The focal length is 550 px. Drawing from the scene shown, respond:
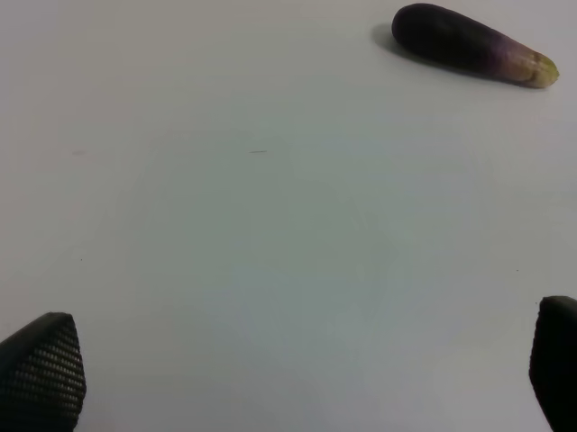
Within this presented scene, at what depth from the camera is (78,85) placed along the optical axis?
483mm

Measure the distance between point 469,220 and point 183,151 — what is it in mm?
234

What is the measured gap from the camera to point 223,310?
0.376 meters

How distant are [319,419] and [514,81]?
14.17 inches

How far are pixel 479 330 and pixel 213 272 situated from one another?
189 millimetres

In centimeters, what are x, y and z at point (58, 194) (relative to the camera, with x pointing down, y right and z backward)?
(-1.7, -17.6, -42.0)

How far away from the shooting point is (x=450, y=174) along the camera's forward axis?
1.491 ft

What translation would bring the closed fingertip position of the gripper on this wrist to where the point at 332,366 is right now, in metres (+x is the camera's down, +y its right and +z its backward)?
(0.070, 0.023, -0.240)

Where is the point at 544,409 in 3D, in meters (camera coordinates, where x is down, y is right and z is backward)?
(0.040, 0.053, -0.117)

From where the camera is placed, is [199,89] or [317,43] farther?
[317,43]

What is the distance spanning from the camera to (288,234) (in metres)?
0.413

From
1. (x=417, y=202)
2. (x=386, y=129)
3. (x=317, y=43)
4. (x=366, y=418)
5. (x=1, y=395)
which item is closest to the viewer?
(x=1, y=395)

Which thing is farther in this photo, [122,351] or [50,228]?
[50,228]

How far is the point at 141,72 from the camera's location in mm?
497

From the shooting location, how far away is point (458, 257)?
41.1cm

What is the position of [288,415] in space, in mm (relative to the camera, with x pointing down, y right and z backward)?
(123, -1, -341)

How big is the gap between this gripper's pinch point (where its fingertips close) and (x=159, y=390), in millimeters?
254

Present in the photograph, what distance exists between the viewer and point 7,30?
1.692 ft

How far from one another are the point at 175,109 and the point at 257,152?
84mm

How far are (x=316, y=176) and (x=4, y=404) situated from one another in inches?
14.39

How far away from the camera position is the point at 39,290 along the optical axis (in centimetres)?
37.7

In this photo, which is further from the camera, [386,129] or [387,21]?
[387,21]

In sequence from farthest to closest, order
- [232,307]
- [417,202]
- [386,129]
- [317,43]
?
1. [317,43]
2. [386,129]
3. [417,202]
4. [232,307]

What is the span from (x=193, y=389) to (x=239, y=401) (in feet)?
0.098

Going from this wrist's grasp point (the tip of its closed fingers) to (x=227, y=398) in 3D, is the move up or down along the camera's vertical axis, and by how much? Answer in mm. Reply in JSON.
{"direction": "down", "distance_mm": 85}

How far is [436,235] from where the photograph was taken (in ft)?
1.381

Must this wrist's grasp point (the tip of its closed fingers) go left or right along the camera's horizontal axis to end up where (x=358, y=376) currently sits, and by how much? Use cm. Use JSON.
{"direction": "right", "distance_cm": 4.0}
